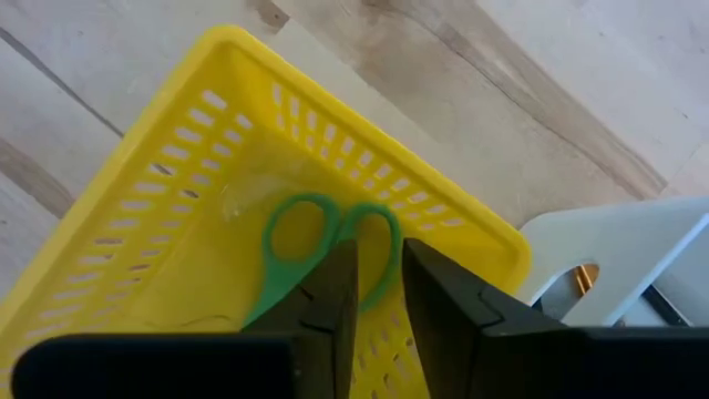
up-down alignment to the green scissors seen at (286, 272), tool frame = down by 0.030 m
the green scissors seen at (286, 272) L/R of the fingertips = left
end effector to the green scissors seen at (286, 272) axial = 0.039 m
